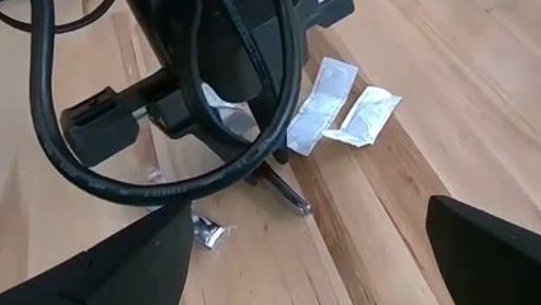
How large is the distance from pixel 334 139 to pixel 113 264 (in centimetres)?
24.3

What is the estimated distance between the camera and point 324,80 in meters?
0.317

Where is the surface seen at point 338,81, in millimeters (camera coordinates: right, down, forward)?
(52, -54, 314)

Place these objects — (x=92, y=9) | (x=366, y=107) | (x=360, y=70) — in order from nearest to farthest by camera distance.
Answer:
1. (x=366, y=107)
2. (x=360, y=70)
3. (x=92, y=9)

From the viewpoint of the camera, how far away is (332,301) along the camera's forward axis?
0.234 meters

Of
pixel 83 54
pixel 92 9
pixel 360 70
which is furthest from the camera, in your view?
pixel 92 9

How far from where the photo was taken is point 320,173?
28.4cm

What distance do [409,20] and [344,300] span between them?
25.5 cm

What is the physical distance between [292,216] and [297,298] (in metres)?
0.051

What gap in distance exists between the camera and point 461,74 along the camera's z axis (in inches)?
12.67

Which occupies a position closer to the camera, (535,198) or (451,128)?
(535,198)

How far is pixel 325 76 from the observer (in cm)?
31.5

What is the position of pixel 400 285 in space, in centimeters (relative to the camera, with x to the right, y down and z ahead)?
(7.4, 7.5, 23.5)

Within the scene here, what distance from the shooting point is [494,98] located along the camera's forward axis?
305 mm

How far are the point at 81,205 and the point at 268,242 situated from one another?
13.5 centimetres

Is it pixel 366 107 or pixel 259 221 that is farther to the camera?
pixel 366 107

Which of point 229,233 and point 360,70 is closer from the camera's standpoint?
point 229,233

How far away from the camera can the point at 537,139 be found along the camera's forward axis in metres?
0.280

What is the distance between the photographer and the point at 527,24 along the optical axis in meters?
0.347

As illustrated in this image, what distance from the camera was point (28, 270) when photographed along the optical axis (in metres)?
0.266

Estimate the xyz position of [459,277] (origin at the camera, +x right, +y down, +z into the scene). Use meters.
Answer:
(0.042, 0.028, 0.092)

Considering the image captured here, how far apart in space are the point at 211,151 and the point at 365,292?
0.143 meters

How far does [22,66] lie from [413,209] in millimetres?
365
